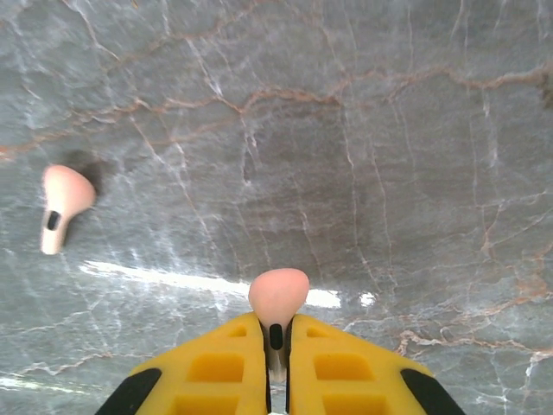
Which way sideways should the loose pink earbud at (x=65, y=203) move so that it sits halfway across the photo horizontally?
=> Right.
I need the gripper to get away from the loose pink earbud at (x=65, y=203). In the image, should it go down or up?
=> Down.
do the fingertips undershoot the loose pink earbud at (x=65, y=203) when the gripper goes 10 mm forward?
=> Yes.
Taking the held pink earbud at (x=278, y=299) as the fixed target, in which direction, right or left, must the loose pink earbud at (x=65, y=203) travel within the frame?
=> Right.
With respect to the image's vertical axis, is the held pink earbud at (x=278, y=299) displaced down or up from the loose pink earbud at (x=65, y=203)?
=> Down.
